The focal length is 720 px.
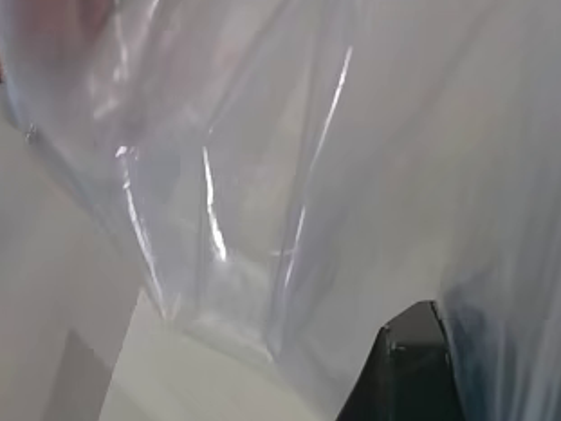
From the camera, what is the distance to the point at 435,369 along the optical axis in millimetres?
73

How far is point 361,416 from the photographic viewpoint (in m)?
0.070

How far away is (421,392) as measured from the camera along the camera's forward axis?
0.226ft

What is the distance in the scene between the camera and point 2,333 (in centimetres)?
35.1

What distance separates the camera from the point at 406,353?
0.075 meters

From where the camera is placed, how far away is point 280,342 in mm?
136

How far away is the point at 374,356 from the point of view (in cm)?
7.8

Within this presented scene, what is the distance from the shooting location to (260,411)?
143 millimetres
